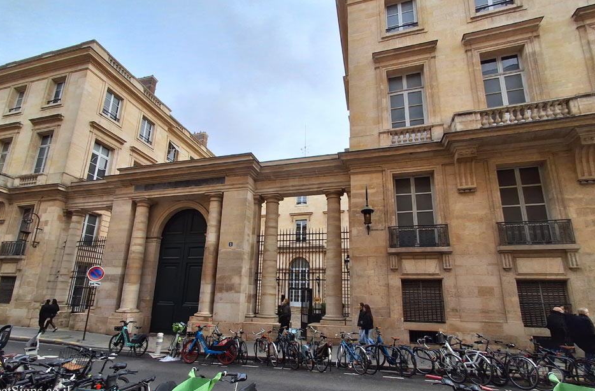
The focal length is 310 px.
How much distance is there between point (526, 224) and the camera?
9535 mm

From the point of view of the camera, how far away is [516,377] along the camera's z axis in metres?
7.10

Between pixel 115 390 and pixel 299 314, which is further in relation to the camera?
pixel 299 314

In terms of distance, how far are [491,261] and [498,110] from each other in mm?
4768

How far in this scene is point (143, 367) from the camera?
7915 millimetres

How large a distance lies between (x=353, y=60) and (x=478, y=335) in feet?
35.8

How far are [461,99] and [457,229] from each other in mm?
4765

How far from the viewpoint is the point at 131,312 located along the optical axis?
1207cm

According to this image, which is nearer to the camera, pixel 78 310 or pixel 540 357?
pixel 540 357

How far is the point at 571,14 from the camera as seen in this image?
10.9 metres

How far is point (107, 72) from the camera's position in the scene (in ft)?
61.5

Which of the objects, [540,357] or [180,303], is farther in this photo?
[180,303]

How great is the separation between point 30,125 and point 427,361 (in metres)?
22.6

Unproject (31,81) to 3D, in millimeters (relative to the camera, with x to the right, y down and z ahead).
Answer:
(-16147, -6913, 18721)

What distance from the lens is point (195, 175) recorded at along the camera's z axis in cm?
1308

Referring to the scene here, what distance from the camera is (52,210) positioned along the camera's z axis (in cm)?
1526

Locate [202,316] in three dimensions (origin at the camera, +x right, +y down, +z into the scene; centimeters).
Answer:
(-344, 435, 1115)

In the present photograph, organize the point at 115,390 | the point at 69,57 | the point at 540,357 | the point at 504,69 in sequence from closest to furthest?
the point at 115,390, the point at 540,357, the point at 504,69, the point at 69,57

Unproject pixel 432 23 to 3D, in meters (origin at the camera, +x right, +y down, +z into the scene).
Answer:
(5.38, -6.83, 12.59)

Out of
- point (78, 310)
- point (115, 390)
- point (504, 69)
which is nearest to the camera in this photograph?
point (115, 390)

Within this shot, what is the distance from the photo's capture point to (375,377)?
24.3 ft

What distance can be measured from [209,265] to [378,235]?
6322mm

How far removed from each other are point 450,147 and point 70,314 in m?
17.6
